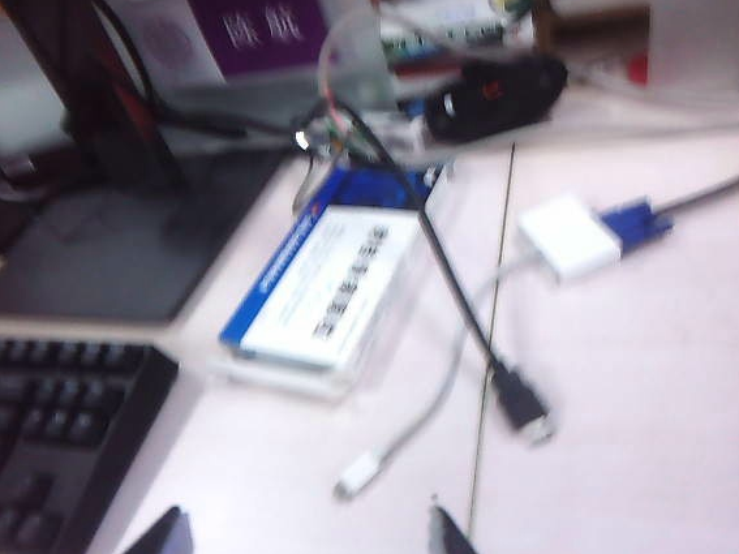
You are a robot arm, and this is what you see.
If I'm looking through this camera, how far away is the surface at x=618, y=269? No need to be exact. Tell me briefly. Depth: 36 cm.
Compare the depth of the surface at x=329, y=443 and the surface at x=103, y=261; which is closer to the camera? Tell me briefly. The surface at x=329, y=443 is in front.
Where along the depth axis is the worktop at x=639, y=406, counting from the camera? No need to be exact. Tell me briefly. It's 30 cm away.
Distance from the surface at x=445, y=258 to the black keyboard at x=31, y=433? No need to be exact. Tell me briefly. Estimated: 27 cm.
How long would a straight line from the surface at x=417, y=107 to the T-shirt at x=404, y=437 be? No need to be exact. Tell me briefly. No T-shirt in view, so I can't say.
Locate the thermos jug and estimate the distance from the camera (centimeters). I'd need a view that shows the thermos jug, and this one doesn't.
